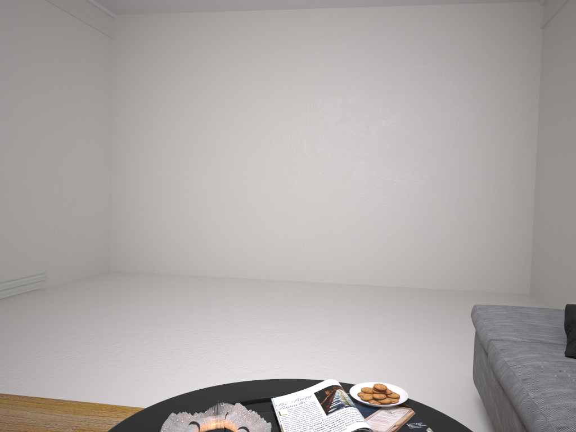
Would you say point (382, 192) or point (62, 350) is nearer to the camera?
point (62, 350)

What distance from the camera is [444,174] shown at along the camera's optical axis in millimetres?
5663

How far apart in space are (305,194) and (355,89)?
1357 millimetres

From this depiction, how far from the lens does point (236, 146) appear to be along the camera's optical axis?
604 centimetres

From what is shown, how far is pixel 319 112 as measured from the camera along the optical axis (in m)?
5.86

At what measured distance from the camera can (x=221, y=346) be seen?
3369mm

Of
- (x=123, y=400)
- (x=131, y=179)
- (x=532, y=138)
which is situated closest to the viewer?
(x=123, y=400)

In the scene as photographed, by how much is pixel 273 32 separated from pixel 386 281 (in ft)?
10.6

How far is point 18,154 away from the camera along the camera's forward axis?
4723 millimetres

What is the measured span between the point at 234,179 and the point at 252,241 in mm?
779

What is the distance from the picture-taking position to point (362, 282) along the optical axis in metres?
5.86

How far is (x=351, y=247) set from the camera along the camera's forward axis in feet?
19.2

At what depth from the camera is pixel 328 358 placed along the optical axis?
3176 millimetres

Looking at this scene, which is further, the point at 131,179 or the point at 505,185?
the point at 131,179

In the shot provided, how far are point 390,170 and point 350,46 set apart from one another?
151 cm

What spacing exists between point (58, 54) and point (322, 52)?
286 cm

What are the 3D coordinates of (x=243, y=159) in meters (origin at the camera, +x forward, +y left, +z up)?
(6.03, 0.78, 0.69)

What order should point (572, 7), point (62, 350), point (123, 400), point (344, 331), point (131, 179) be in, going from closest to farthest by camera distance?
point (123, 400), point (62, 350), point (344, 331), point (572, 7), point (131, 179)

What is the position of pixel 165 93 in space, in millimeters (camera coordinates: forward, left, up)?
(6154, 1758, 1518)

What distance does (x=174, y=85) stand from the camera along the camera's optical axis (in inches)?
241

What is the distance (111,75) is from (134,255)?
7.46 ft

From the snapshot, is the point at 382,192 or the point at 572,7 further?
the point at 382,192

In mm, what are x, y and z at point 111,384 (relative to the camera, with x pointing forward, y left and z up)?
(2655, 1045, -895)
